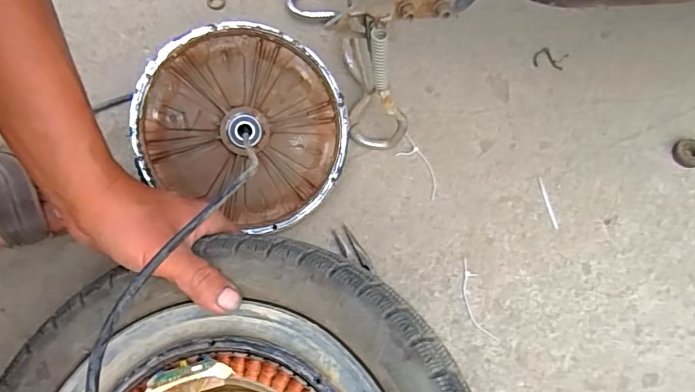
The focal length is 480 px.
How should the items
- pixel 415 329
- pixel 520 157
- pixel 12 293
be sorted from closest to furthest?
1. pixel 415 329
2. pixel 12 293
3. pixel 520 157

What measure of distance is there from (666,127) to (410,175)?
0.316 meters

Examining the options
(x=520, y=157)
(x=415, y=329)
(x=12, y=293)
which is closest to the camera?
(x=415, y=329)

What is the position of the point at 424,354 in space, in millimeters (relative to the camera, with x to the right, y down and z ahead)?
(50, 103, 312)

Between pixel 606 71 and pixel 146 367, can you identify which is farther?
pixel 606 71

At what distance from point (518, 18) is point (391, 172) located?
27.5 centimetres

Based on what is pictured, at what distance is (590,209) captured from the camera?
535 millimetres

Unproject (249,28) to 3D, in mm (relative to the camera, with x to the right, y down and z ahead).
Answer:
(-99, -170, 482)

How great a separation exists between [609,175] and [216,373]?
47.4 cm

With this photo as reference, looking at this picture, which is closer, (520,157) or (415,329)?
(415,329)

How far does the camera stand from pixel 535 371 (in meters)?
0.471

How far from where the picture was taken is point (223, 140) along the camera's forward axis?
494mm

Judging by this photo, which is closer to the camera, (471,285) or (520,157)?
(471,285)

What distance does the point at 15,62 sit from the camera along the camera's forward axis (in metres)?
0.288

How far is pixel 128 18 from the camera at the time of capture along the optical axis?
1.941 ft

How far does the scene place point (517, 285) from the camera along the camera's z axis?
1.650 feet

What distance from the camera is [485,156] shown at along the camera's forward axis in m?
0.553

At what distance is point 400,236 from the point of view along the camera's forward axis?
0.516 meters

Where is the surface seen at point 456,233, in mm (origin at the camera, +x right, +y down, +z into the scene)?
(119, 41, 519)

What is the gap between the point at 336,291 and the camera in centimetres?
32.8

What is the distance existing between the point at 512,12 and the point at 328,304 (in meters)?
0.485

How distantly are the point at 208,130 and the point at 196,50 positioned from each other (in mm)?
81

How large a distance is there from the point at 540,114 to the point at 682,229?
0.653ft
